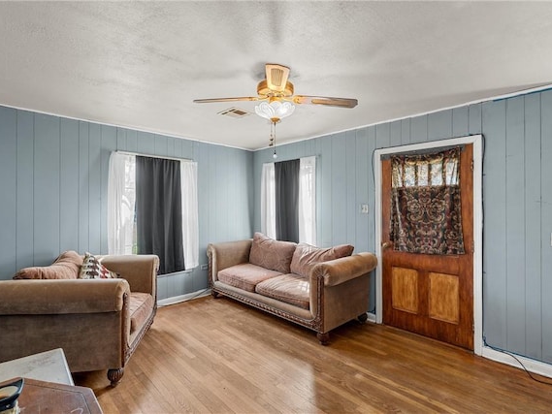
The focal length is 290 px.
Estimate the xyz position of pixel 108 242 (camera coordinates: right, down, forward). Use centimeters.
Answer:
(-211, 45, 364)

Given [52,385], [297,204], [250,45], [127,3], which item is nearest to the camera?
[52,385]

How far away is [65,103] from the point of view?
289cm

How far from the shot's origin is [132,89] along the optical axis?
2.57 metres

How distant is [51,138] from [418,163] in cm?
411

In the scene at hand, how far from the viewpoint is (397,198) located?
3473 millimetres

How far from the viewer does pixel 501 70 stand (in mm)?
2257

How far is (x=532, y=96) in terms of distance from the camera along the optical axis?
265cm

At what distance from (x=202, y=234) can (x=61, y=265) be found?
210 centimetres

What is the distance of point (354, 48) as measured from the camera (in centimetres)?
193

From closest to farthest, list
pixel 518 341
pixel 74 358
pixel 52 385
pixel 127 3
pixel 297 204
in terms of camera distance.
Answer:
pixel 52 385 < pixel 127 3 < pixel 74 358 < pixel 518 341 < pixel 297 204

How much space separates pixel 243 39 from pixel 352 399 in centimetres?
259

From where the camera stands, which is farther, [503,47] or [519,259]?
[519,259]

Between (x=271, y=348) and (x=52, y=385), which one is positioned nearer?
(x=52, y=385)

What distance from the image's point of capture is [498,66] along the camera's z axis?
2.19m

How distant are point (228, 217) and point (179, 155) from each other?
132 centimetres

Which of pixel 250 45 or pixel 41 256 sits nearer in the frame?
pixel 250 45

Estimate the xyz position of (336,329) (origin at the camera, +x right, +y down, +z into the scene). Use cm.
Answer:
(70, 143, 346)

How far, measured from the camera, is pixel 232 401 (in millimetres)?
2141

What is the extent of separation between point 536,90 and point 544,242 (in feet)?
4.32

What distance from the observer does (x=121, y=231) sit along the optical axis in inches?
148

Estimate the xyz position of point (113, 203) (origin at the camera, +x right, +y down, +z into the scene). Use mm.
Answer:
(-2052, -48, 3675)

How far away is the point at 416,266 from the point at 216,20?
121 inches
